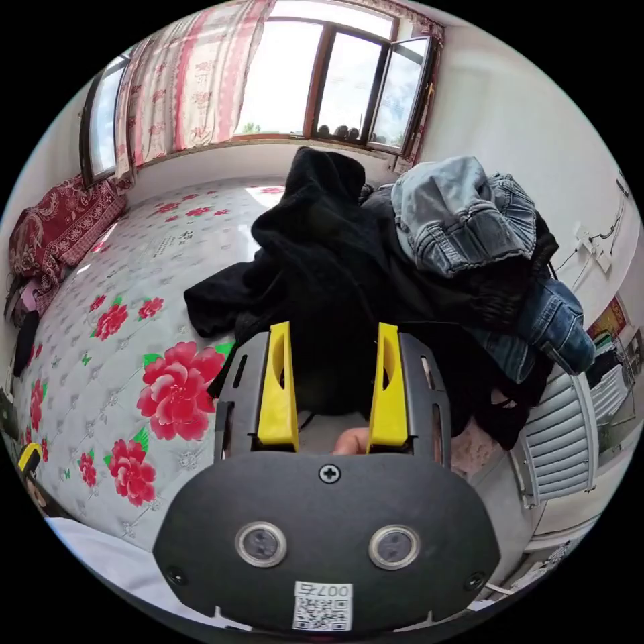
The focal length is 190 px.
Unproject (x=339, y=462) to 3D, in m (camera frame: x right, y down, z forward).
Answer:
(0.004, 0.038, 0.046)

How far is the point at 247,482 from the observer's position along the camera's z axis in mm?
41

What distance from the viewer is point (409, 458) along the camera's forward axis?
45 mm

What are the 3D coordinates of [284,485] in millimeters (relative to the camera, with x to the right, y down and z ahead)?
(-11, 43, 41)

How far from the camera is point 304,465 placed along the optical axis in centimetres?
4.5

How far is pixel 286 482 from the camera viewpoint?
4.2 centimetres

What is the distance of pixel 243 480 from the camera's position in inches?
1.62

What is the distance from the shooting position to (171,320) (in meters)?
0.34

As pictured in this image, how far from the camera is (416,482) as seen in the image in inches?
1.53

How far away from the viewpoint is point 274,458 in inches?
1.85

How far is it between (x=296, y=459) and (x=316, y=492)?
11mm

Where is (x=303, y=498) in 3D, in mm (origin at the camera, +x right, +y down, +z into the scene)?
(-6, 45, 38)

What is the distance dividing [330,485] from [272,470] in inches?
0.67

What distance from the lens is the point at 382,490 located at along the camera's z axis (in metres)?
0.04

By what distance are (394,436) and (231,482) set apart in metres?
0.06

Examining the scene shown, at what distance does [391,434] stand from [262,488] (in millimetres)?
46
